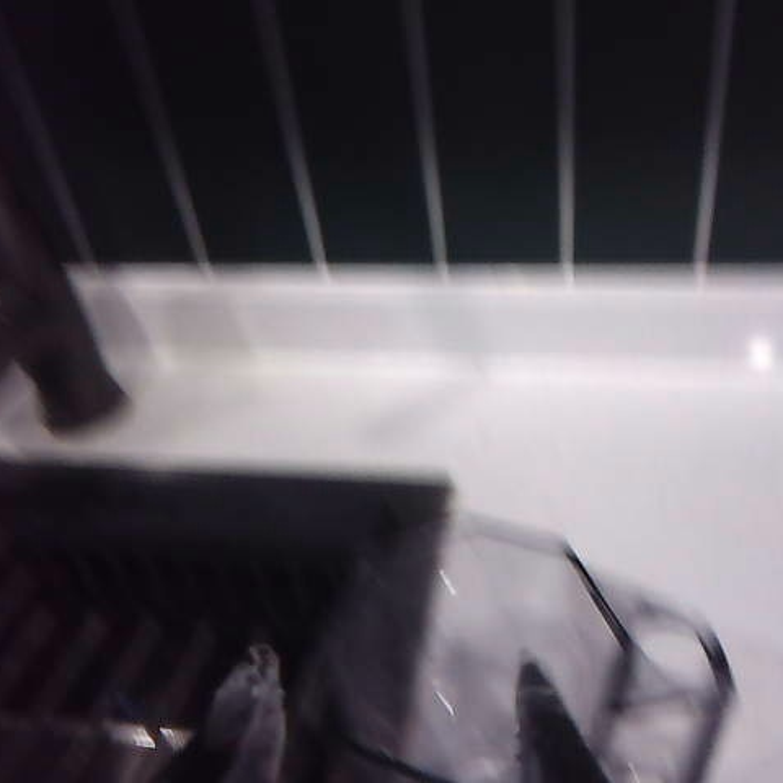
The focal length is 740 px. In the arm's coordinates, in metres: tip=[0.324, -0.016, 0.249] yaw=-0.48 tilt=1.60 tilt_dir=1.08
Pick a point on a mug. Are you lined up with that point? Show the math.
Mug: pixel (491, 638)
Where the gripper would land if lowered vertically: below the image
Offset right in the image ≈ 0.006 m
Offset up in the image ≈ 0.153 m
Image right, in the arm's axes = (cos(yaw), sin(yaw)) = (cos(-0.48), sin(-0.48)) = (0.887, -0.462)
Image up, in the arm's axes = (-sin(yaw), cos(yaw)) = (0.462, 0.887)
Move = offset right × image right + offset up × image up = 0.006 × (0.887, -0.462) + 0.153 × (0.462, 0.887) = (0.076, 0.133) m
New position = tip + move = (0.324, -0.016) + (0.076, 0.133) = (0.400, 0.117) m
Distance to move = √(0.076² + 0.133²) = 0.153 m
Lined up (within 0.02 m)? 0.153 ≥ 0.02, so no
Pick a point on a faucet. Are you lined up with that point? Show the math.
Faucet: pixel (35, 327)
Where the gripper would land if lowered vertically: below the image
Offset right in the image ≈ -0.232 m
Offset up in the image ≈ 0.294 m
Image right, in the arm's axes = (cos(yaw), sin(yaw)) = (cos(-0.48), sin(-0.48)) = (0.887, -0.462)
Image up, in the arm's axes = (-sin(yaw), cos(yaw)) = (0.462, 0.887)
Move = offset right × image right + offset up × image up = -0.232 × (0.887, -0.462) + 0.294 × (0.462, 0.887) = (-0.070, 0.368) m
New position = tip + move = (0.324, -0.016) + (-0.070, 0.368) = (0.254, 0.352) m
Distance to move = √((-0.070)² + 0.368²) = 0.375 m
Lined up (within 0.02 m)? 0.375 ≥ 0.02, so no
